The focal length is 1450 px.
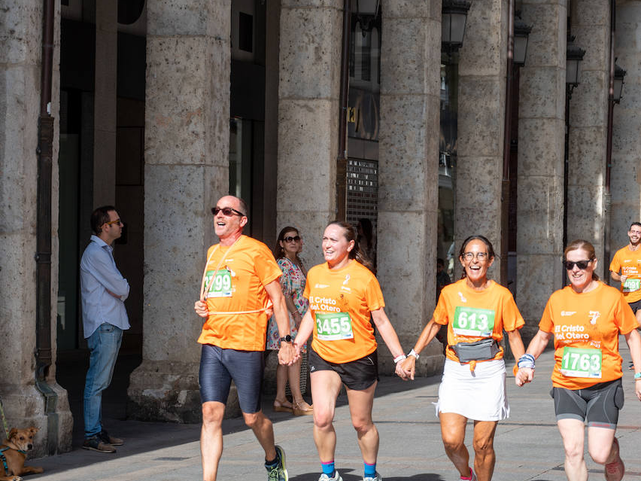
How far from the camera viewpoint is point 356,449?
35.0ft

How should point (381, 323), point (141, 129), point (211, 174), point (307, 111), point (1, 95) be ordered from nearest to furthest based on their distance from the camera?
point (381, 323)
point (1, 95)
point (211, 174)
point (307, 111)
point (141, 129)

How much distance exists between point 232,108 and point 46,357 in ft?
31.6

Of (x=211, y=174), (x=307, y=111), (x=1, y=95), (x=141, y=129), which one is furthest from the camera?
(x=141, y=129)

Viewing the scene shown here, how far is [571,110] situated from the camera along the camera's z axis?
2447 centimetres

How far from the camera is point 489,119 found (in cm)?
1926

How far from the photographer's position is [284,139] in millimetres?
15176

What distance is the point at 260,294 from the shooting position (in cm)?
842

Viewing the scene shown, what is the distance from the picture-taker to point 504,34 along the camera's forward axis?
19.4 meters

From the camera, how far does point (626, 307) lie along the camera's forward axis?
7.89 m

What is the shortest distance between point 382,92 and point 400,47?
577 mm

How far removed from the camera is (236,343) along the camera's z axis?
27.3 feet

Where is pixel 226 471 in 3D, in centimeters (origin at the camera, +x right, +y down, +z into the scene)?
(-63, 154, 969)

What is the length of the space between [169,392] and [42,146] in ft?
9.38

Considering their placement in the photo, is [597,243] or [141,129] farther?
[597,243]

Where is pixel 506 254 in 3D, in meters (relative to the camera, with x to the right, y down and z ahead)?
(2.50, 0.18, 19.36)

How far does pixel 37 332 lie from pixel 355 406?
310 cm

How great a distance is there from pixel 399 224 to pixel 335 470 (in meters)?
8.52

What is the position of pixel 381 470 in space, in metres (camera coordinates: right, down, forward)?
(0.41, 1.54, 9.67)

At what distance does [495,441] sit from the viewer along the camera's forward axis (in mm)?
11068

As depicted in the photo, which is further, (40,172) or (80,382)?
(80,382)

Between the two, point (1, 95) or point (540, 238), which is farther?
point (540, 238)

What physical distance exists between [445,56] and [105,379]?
19.5 meters
